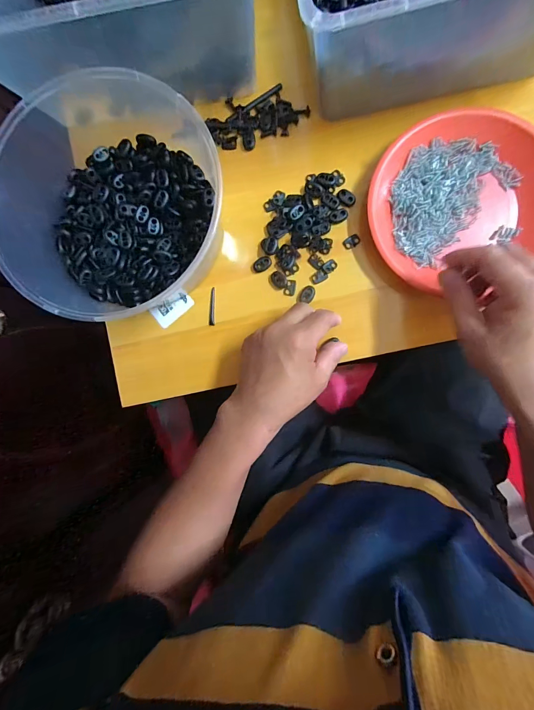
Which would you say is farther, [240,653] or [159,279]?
[159,279]

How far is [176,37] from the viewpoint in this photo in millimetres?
345

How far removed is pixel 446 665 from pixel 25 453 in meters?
0.496

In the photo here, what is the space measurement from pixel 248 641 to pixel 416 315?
318mm

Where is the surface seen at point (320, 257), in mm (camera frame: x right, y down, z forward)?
(62, -112, 372)

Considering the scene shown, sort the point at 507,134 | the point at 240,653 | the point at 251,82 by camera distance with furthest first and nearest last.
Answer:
the point at 251,82 → the point at 507,134 → the point at 240,653

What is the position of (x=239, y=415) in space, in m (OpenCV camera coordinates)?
(-0.025, 0.055, 0.307)

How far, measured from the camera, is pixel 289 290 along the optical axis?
0.378m

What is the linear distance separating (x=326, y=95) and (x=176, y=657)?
47.7 centimetres

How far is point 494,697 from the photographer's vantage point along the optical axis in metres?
0.168

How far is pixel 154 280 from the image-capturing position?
1.199 feet

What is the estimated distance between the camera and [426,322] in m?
0.355

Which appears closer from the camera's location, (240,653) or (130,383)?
(240,653)

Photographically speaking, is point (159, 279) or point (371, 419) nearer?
point (159, 279)

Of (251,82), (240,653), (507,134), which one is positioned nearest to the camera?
(240,653)

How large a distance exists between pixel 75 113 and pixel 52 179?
10.1 cm

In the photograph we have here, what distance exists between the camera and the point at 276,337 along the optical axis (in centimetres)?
30.3

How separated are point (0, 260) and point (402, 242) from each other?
0.401 m

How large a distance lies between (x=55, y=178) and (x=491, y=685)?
54.8 cm

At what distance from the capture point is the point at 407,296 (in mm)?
357

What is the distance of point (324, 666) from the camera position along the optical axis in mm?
190

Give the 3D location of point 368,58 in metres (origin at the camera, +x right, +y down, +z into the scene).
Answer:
(0.091, -0.268, 0.287)

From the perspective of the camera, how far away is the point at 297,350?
29.5 centimetres
